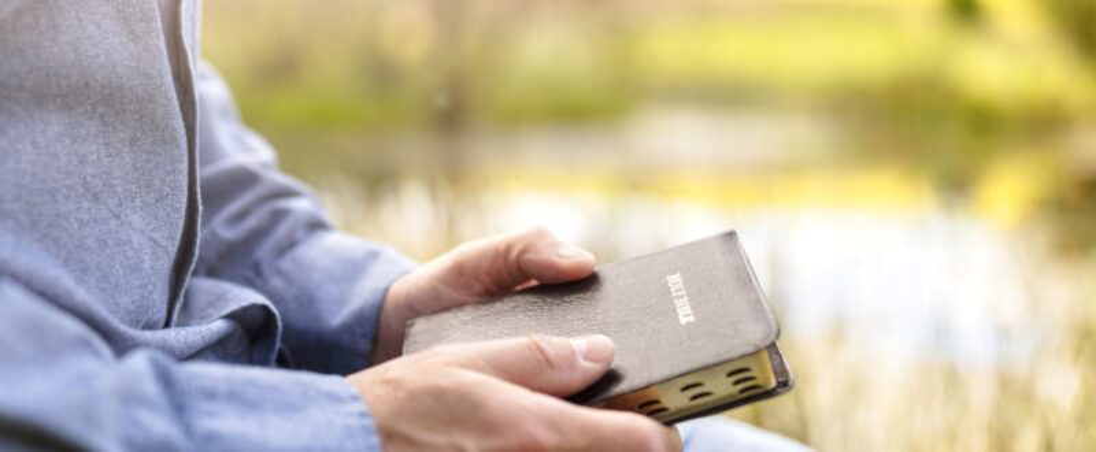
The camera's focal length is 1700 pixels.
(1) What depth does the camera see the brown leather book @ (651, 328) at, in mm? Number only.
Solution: 745
